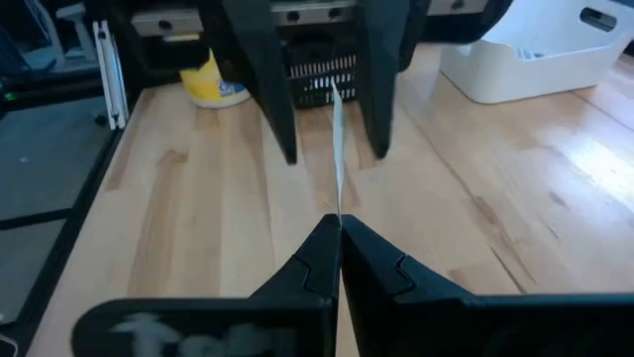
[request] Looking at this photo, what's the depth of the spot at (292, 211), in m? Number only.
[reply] 0.307
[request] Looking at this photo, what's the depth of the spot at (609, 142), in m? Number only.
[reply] 0.335
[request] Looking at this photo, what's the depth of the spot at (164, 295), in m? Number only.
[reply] 0.255
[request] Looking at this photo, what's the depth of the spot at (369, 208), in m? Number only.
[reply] 0.301
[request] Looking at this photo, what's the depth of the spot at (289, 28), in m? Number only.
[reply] 0.158
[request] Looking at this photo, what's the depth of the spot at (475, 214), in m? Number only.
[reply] 0.285
